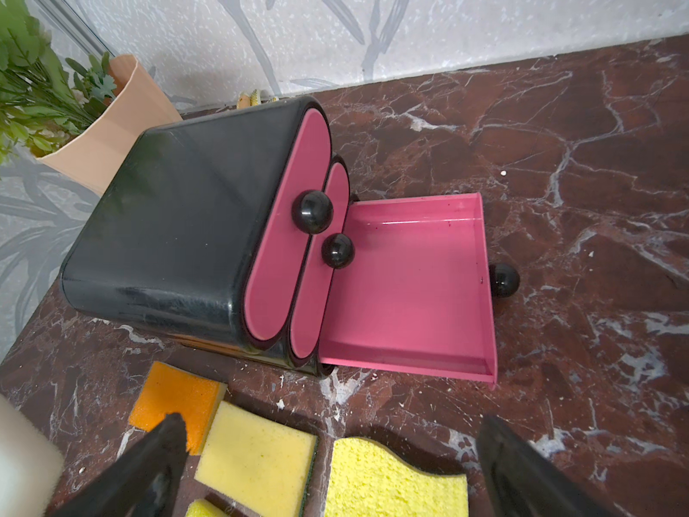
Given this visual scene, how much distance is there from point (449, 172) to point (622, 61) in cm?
23.0

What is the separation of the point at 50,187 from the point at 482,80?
0.848m

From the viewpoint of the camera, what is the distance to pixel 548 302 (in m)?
0.281

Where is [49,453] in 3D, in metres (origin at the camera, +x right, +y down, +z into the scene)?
(-0.193, 0.118, 0.176)

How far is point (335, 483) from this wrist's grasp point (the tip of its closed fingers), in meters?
0.201

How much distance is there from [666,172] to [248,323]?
0.405 m

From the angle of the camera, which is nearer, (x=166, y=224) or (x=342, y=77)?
(x=166, y=224)

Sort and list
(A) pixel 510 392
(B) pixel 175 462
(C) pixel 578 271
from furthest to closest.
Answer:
(C) pixel 578 271, (A) pixel 510 392, (B) pixel 175 462

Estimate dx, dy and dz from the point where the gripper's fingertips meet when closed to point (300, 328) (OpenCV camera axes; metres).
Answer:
(-0.031, 0.001, 0.134)

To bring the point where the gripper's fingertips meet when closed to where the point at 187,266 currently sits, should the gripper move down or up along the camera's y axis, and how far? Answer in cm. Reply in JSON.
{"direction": "up", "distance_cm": 4.6}

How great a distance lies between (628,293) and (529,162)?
15.8 cm

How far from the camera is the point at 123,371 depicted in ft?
1.313

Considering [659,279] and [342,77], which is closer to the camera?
[659,279]

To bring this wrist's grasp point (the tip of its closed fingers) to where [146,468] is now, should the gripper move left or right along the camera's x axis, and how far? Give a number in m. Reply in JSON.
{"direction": "left", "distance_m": 0.046}

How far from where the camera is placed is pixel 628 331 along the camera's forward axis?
0.254 meters

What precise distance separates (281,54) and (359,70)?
5.99 inches

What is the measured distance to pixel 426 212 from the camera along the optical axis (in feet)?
1.104

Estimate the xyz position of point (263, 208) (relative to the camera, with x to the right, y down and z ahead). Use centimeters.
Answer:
(-5.3, -3.0, 18.5)

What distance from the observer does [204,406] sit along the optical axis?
318 millimetres

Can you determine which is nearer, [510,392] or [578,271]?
[510,392]

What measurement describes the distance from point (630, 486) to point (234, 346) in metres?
0.289

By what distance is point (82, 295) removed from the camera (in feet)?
0.717

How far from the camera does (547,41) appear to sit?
16.85 inches

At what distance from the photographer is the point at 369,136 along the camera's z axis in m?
0.449

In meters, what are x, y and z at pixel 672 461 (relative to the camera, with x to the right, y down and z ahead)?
(0.228, 0.132, 0.215)

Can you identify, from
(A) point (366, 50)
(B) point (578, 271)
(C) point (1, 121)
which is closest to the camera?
(B) point (578, 271)

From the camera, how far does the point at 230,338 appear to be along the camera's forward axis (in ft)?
0.554
